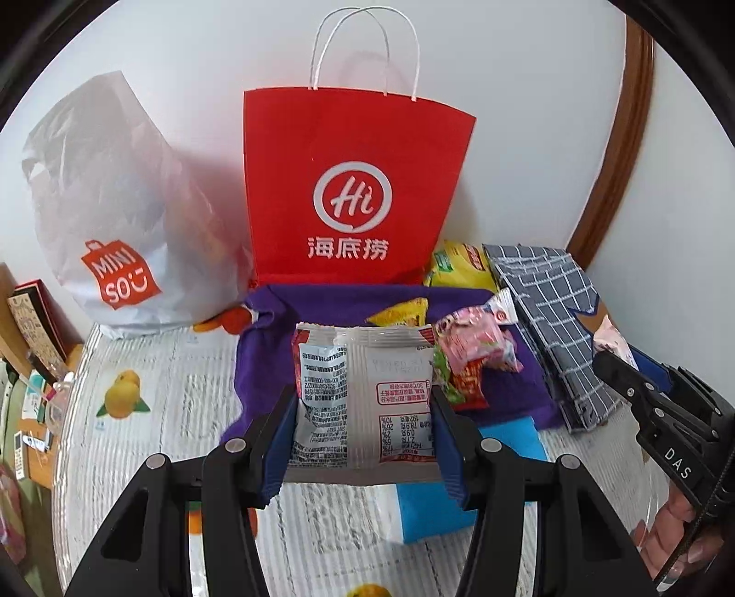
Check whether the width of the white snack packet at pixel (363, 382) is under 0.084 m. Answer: Yep
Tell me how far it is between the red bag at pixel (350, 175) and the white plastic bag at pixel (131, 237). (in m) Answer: 0.228 m
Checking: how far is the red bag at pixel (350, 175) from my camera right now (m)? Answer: 0.260 m
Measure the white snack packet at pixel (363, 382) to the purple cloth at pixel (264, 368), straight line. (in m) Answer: 0.194 m
